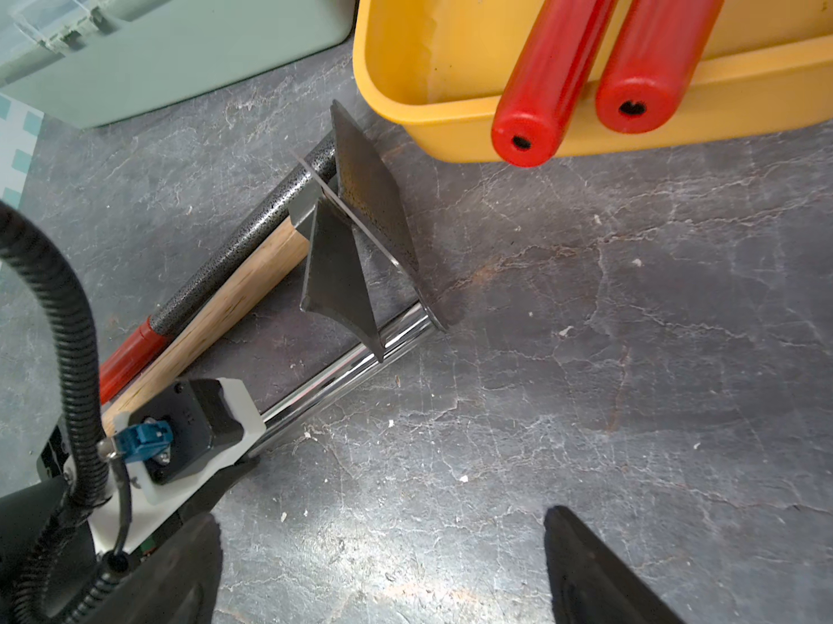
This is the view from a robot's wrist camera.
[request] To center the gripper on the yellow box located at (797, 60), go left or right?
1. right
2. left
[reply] 1.
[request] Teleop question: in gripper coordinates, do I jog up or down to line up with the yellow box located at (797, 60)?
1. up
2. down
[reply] 1.
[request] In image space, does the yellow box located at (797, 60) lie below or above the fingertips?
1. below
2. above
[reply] 2.
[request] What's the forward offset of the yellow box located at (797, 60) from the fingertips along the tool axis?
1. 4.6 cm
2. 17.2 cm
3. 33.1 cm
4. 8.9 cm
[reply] 4.
